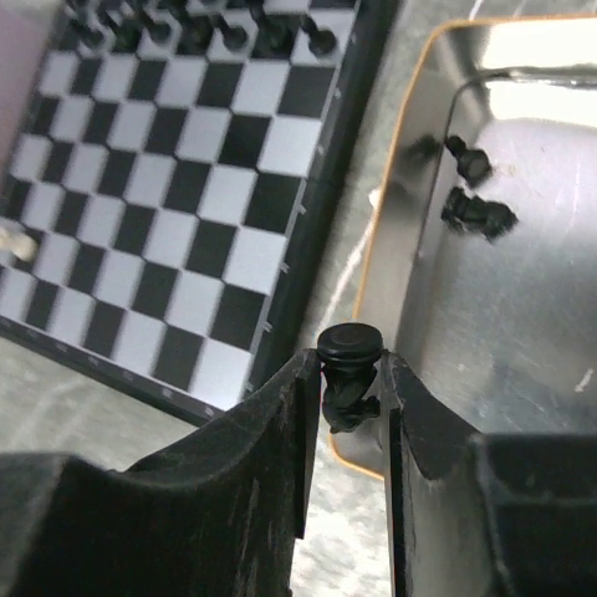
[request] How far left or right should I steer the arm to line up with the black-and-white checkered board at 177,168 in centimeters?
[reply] left by 11.2
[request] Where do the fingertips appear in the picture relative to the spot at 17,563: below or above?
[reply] Above
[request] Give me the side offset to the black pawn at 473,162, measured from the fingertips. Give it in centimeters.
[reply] right by 5.3
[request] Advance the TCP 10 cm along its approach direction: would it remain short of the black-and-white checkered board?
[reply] Yep
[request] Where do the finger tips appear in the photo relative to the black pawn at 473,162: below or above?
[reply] Below
